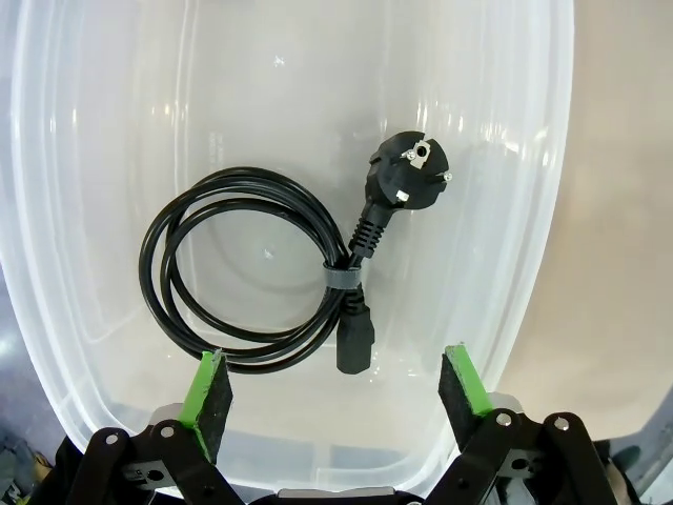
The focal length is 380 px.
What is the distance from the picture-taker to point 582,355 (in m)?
0.273

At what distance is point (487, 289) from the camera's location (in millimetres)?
250

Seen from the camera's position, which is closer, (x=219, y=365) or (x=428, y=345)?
(x=219, y=365)

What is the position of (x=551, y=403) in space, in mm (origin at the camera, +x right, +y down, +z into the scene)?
(198, 132, 295)

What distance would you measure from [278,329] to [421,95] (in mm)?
174

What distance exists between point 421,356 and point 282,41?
0.230m

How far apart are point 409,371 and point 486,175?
6.08 inches

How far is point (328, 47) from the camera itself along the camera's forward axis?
18.5 centimetres

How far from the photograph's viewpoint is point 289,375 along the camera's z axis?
27.5 cm

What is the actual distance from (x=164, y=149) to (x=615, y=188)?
301 mm

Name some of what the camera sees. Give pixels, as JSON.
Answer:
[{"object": "coiled black power cable", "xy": [263, 269]}]

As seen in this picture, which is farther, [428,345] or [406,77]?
[428,345]

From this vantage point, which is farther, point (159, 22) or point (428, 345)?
point (428, 345)

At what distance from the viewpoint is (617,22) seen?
0.560 ft

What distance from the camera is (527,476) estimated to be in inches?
3.51

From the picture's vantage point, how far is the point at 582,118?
0.201 metres

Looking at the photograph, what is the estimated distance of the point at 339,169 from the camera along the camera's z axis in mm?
212

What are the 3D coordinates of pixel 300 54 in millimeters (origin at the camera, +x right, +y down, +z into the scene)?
(-19, -112, 187)
